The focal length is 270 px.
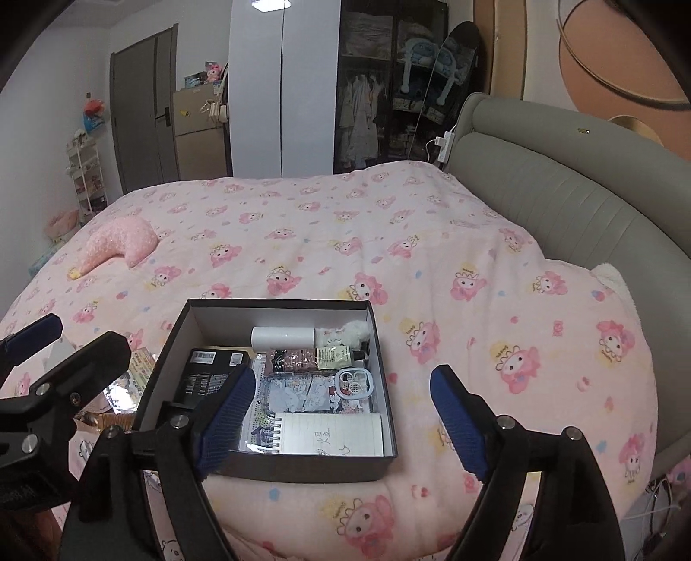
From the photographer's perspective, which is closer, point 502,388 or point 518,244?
point 502,388

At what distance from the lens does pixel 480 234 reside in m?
0.570

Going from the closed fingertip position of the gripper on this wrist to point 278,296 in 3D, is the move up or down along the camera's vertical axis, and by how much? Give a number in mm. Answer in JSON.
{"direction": "up", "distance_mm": 35}

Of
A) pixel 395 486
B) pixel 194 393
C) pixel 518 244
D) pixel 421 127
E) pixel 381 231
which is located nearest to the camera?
pixel 395 486

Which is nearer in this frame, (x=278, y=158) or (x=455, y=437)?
(x=455, y=437)

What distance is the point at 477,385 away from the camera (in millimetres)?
349

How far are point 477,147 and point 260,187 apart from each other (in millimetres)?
989

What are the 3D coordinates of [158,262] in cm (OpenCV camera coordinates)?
(-49.5, -8.9, 59.3)

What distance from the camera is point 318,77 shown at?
4.507 feet

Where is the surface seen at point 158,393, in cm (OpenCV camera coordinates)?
(-24.4, 13.1, 27.6)

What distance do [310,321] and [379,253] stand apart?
0.901 ft

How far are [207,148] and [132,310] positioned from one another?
5.826ft

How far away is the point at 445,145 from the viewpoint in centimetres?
113.3

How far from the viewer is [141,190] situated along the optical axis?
1039mm

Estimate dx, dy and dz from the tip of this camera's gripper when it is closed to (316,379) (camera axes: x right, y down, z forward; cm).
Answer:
(-3.6, 8.0, 22.6)

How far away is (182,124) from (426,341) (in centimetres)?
223.5

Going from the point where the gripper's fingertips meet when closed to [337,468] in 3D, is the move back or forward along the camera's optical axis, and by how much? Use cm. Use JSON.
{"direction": "forward", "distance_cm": 10.8}

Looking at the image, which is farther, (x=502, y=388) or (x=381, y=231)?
(x=381, y=231)

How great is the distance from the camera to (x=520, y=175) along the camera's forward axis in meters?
0.711

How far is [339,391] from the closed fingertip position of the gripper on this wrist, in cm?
22.9

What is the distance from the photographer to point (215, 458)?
0.064 meters

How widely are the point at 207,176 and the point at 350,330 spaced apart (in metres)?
2.054

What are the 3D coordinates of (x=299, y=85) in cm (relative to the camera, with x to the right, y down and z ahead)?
(-28.9, -145.1, 139.8)

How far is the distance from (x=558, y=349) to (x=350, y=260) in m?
0.468

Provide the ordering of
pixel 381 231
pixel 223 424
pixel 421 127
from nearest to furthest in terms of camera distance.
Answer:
pixel 223 424
pixel 381 231
pixel 421 127

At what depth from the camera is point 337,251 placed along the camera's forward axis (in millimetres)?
653

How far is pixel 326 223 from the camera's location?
0.782 meters
